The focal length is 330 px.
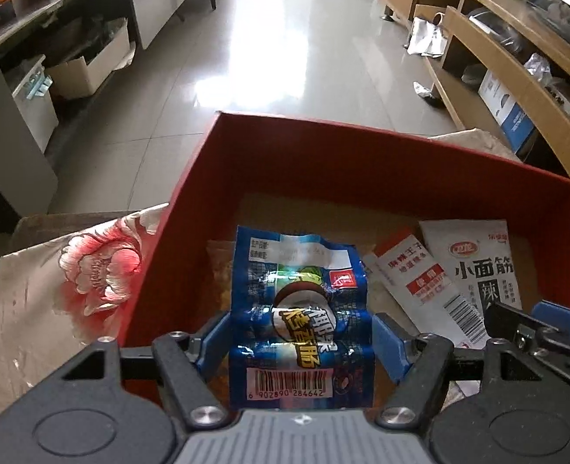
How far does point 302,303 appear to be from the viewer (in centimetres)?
14.5

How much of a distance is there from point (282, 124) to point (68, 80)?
642mm

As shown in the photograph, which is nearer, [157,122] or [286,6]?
[157,122]

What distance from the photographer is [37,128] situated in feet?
1.466

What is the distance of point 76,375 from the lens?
70 millimetres

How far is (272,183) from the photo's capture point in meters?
0.226

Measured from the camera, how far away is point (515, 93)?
1.291ft

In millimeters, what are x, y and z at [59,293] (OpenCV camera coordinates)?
(-164, 43, 192)

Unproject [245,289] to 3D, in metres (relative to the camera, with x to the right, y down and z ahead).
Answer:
(-0.019, 0.026, 0.148)

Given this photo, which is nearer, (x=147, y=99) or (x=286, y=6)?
(x=147, y=99)

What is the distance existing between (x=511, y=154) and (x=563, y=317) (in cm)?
22.6

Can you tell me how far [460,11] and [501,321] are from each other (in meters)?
0.769

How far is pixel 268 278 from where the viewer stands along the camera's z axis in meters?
0.150

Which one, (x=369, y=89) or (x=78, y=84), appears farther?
(x=369, y=89)

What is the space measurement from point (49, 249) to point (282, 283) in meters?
0.197

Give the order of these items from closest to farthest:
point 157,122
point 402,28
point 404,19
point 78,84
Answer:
point 78,84
point 157,122
point 404,19
point 402,28

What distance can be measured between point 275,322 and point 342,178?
4.47 inches

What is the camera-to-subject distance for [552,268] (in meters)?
0.188

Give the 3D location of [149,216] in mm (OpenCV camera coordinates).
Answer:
(-101, -12, 228)

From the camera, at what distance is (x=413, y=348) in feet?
0.313

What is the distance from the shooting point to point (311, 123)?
0.188m

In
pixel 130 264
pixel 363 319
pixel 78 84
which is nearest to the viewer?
pixel 363 319

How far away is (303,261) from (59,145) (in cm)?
58.5
